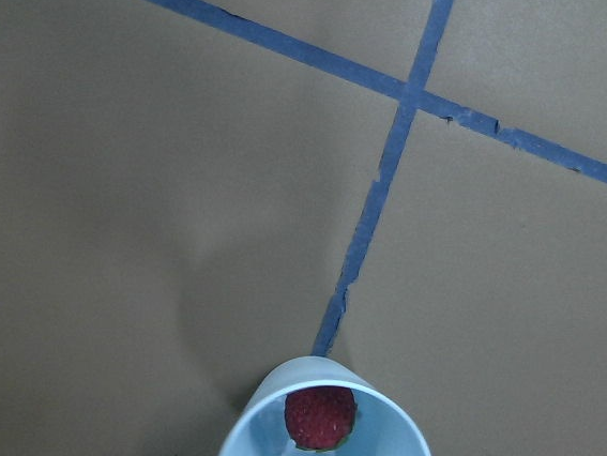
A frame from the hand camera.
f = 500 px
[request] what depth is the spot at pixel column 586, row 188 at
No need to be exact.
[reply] 26 cm
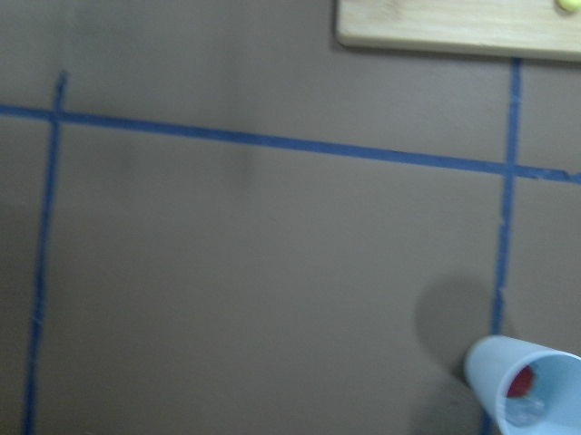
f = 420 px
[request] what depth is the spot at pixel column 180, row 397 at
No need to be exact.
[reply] 37 cm
